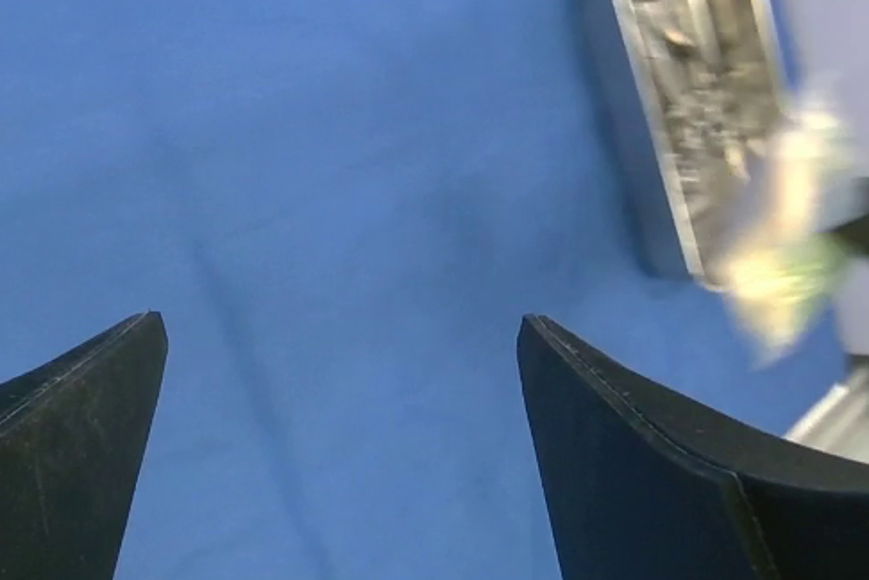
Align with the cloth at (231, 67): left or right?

left

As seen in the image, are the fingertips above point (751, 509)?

yes

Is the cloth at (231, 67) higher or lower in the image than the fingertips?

higher

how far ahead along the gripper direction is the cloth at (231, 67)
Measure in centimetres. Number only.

20.4

